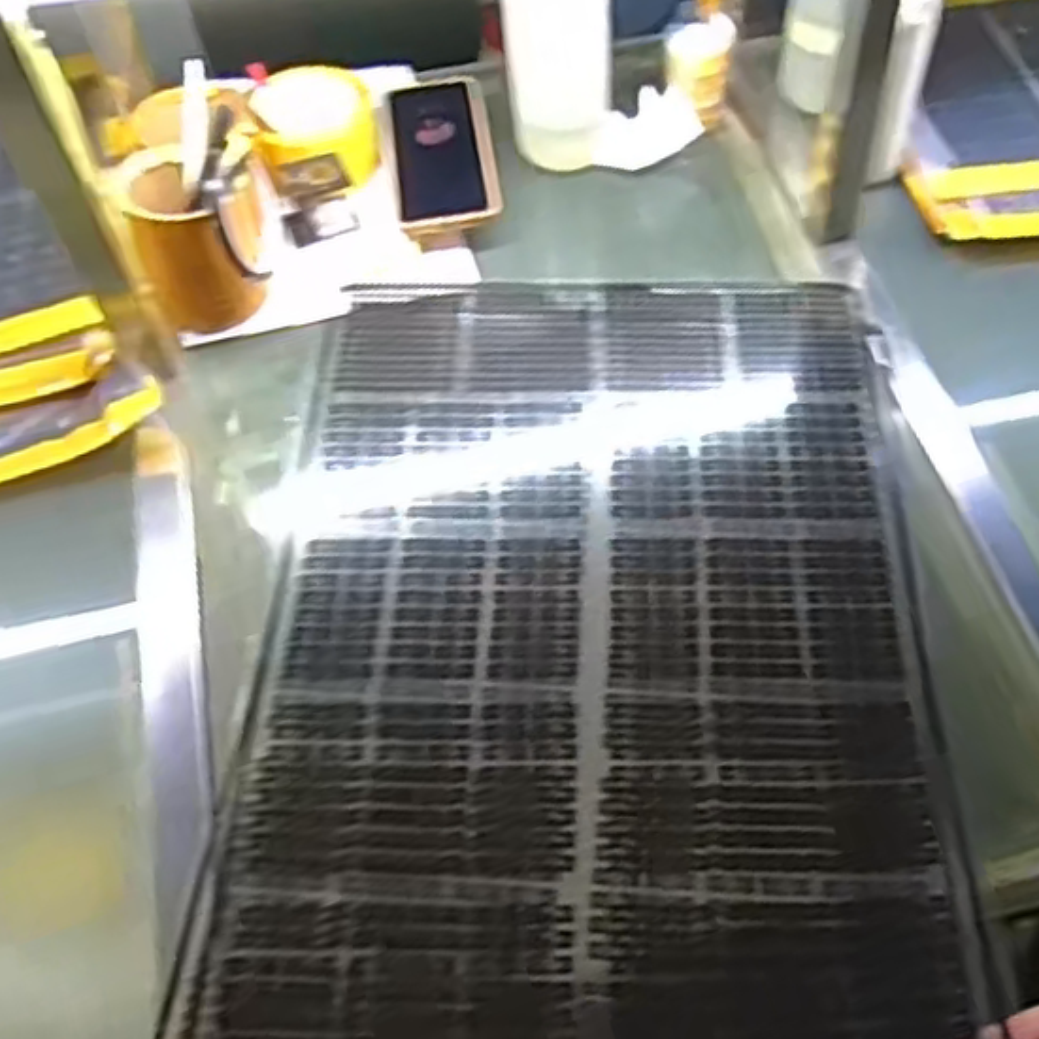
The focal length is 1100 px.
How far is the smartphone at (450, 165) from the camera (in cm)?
85.8
